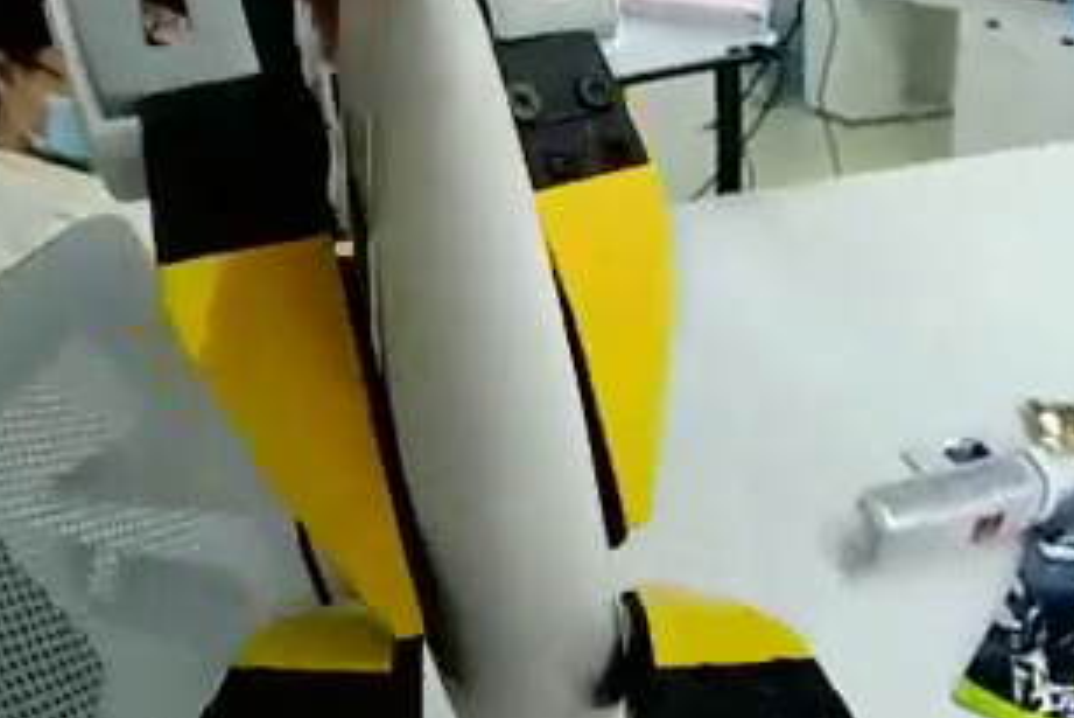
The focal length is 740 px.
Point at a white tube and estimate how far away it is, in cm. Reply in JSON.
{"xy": [470, 323], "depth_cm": 7.4}
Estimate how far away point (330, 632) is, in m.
0.090
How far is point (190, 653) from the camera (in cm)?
20.9
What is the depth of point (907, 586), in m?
0.245
